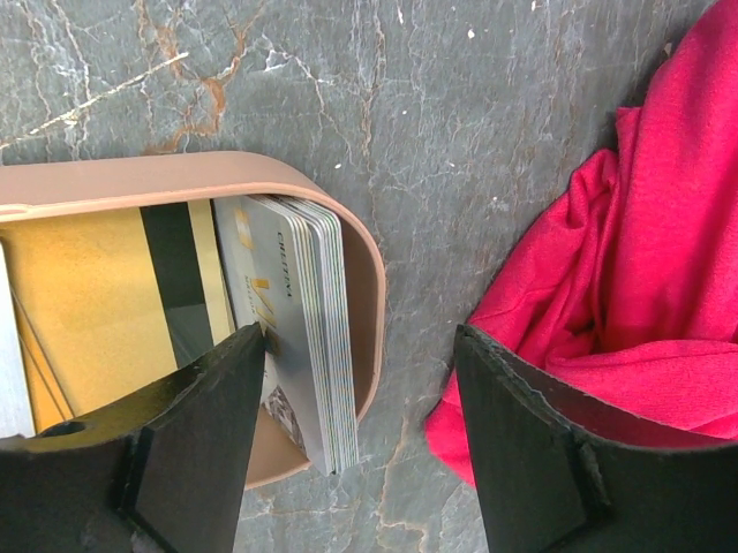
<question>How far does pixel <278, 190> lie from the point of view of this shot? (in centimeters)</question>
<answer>11.8</answer>
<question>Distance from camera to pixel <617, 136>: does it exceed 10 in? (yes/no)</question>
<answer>No.</answer>
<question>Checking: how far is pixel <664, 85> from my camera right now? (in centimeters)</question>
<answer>18.5</answer>
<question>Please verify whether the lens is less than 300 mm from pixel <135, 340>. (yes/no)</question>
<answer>Yes.</answer>
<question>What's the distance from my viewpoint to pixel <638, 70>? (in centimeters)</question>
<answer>20.4</answer>
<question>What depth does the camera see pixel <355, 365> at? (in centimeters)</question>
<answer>16.0</answer>
